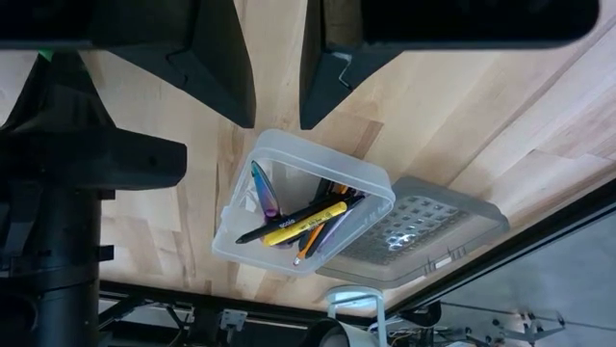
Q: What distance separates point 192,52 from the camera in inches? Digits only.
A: 2.4
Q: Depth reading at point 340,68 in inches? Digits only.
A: 2.5
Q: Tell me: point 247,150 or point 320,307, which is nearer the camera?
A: point 247,150
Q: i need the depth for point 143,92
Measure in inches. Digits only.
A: 9.3
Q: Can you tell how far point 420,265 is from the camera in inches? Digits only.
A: 15.7
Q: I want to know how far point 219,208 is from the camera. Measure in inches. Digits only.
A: 14.2
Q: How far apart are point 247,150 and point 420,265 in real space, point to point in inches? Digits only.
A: 10.7
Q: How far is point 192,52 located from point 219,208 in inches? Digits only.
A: 12.5
